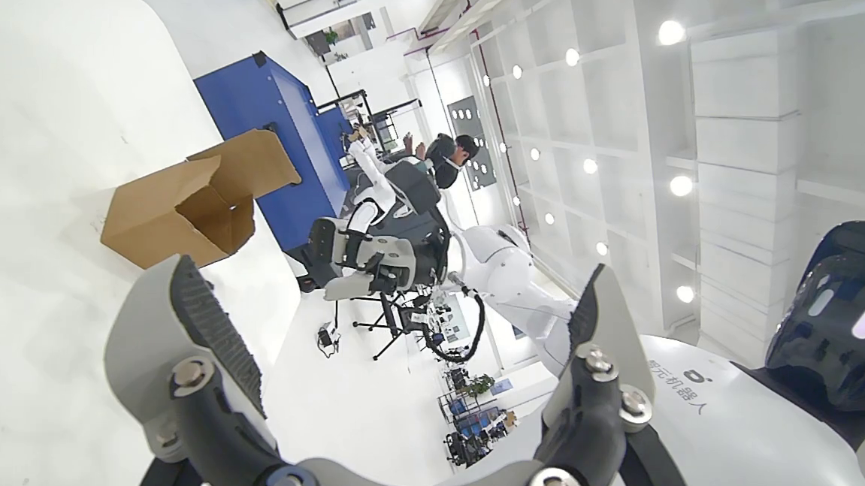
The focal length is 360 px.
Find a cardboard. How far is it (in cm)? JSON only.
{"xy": [164, 228], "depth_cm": 33.0}
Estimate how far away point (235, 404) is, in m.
0.075
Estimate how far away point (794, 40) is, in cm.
247.5
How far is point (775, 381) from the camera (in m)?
0.406
